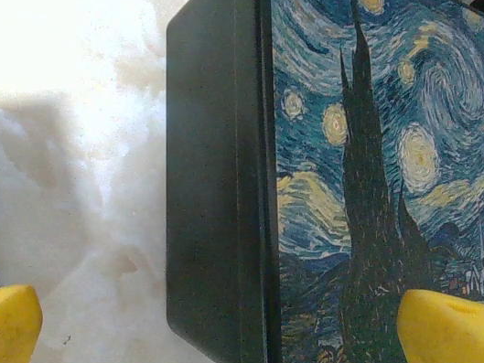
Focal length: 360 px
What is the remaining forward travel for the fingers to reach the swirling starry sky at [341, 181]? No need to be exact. about 5 centimetres
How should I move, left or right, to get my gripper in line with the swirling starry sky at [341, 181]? right
